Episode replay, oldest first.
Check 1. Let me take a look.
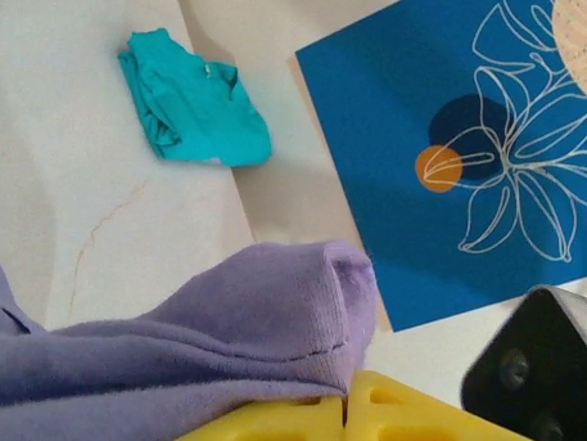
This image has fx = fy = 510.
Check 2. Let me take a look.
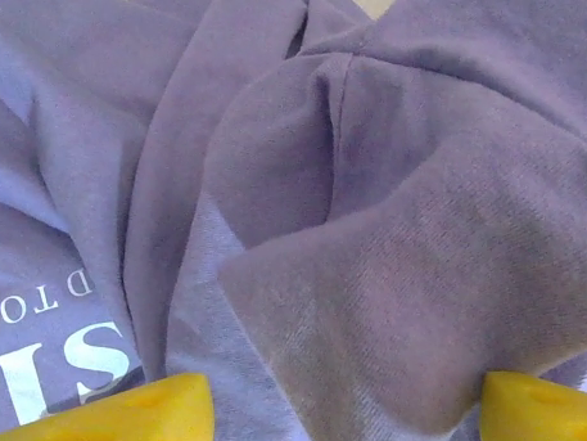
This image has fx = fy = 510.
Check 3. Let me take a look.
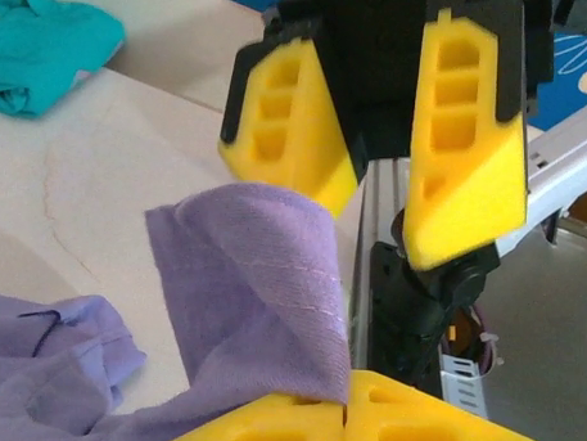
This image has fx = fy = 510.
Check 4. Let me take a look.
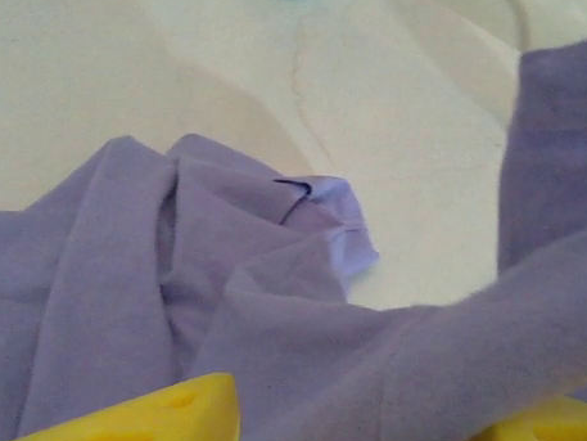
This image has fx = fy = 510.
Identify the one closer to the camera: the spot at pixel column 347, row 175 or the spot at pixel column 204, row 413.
the spot at pixel column 204, row 413

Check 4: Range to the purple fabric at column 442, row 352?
approx. 7.7 centimeters

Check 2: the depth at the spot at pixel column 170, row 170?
approx. 18.4 centimeters

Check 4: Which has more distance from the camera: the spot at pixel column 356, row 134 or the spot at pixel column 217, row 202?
the spot at pixel column 356, row 134

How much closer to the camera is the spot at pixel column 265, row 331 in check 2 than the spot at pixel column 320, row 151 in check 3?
4.7 centimeters

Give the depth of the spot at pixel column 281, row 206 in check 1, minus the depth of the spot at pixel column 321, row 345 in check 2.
64.0 centimeters

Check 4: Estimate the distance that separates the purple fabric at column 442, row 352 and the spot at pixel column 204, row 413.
approx. 3.7 centimeters

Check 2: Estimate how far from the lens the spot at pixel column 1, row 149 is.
approx. 16.8 centimeters

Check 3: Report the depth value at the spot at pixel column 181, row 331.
approx. 10.3 centimeters

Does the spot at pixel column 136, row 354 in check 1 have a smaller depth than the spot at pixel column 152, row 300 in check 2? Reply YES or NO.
YES

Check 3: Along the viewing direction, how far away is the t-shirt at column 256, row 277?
approx. 8.6 centimeters

